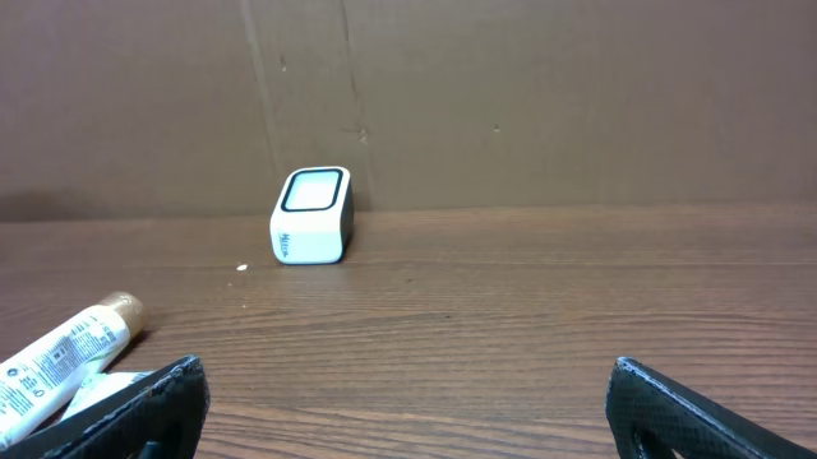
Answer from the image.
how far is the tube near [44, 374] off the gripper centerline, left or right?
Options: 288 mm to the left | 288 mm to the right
288 mm to the left
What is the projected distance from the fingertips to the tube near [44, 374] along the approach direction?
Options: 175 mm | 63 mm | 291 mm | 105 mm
175 mm
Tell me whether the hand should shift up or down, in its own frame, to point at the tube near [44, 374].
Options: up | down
down
